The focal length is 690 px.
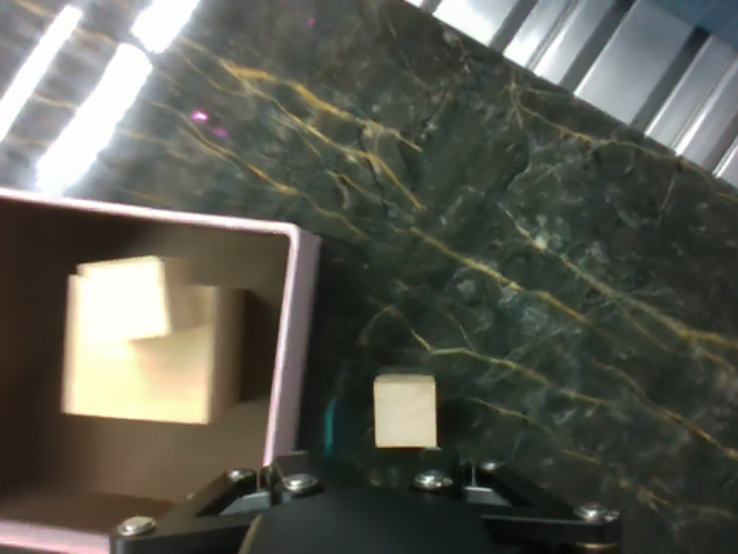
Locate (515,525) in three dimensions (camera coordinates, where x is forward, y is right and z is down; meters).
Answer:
(0.140, 0.029, 0.050)

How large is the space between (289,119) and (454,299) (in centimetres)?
12.3

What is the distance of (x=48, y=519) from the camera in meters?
0.32

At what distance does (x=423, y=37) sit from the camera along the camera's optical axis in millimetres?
347

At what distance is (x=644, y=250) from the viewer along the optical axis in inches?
13.50

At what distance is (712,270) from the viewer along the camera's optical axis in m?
0.34

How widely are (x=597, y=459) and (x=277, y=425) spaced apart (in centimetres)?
16.4

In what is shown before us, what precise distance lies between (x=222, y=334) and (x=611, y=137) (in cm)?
21.1

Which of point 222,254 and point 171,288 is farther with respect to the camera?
point 222,254

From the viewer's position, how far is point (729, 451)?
342 millimetres

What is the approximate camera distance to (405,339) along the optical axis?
1.151 ft

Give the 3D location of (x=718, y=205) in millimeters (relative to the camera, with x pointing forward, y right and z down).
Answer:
(341, 172, -35)

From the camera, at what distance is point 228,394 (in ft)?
1.09

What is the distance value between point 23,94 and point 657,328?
34.1 centimetres

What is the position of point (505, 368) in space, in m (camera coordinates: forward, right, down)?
(0.348, 0.068, 0.046)

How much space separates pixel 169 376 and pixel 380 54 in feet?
0.61

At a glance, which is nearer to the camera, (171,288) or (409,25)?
(171,288)

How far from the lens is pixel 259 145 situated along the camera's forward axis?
0.35m

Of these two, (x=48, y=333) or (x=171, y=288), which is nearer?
(x=171, y=288)

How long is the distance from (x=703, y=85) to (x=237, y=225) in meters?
0.24

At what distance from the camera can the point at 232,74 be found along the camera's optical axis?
352 mm
